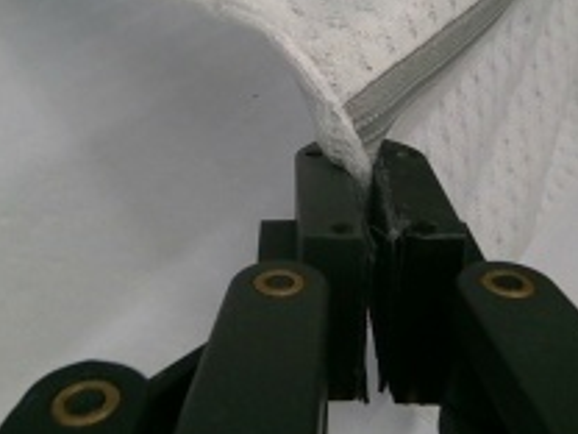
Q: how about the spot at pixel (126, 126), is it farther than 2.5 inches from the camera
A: Yes.
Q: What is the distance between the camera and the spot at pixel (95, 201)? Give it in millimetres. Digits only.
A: 136
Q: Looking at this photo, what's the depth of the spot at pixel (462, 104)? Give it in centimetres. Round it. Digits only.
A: 16
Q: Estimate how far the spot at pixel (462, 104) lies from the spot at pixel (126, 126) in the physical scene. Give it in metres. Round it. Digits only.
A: 0.09
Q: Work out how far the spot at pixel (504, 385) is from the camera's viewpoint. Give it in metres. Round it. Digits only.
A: 0.06
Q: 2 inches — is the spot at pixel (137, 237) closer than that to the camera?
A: No.
